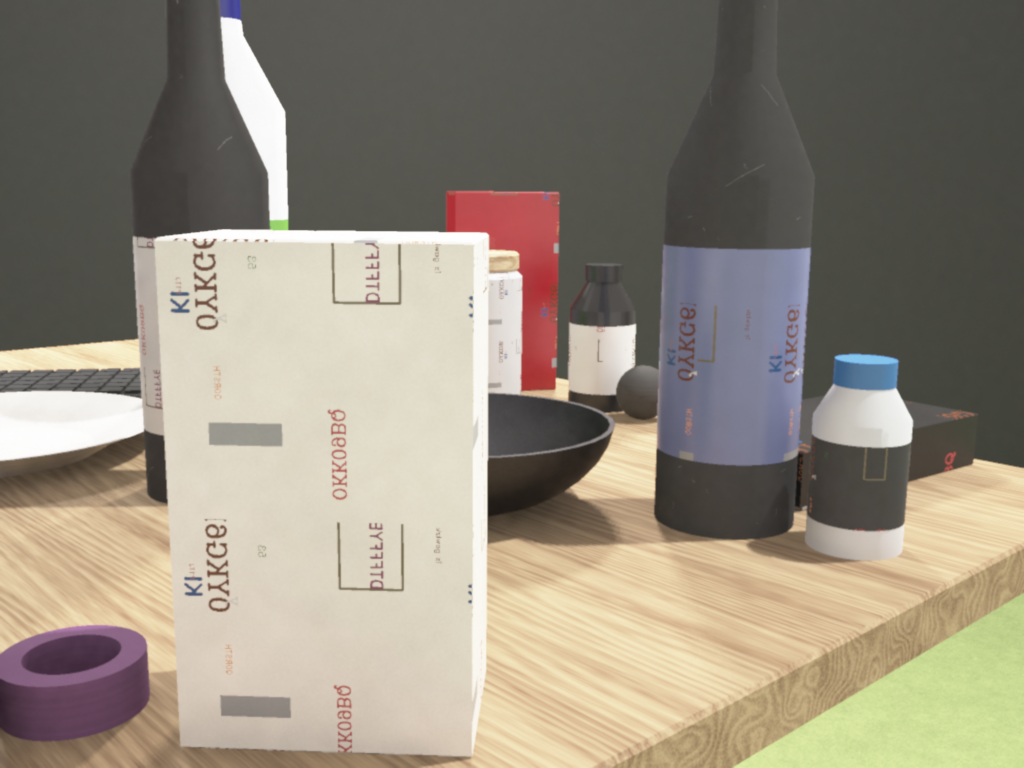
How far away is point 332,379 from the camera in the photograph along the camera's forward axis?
31.2 centimetres

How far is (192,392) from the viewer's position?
1.033ft

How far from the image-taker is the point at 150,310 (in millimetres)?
579

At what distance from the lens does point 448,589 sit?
0.322 metres

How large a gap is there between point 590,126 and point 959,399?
5.529 ft

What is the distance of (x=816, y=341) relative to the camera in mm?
3529

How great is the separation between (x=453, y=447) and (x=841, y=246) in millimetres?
3401

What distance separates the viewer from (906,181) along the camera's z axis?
11.529 ft

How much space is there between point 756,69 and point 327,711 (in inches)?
14.59

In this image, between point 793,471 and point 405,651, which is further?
point 793,471

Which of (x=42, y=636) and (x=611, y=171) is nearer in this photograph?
(x=42, y=636)

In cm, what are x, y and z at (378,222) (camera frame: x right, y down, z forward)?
(-39.0, -47.2, 305.9)

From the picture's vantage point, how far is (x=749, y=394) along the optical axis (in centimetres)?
53.0

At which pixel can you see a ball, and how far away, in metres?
[639, 392], 0.807 metres

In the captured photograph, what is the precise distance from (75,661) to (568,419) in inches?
13.72

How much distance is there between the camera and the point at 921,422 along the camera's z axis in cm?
66.5

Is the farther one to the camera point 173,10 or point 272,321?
point 173,10

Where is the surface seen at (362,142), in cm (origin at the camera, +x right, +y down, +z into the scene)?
(-42.9, -69.3, 300.6)
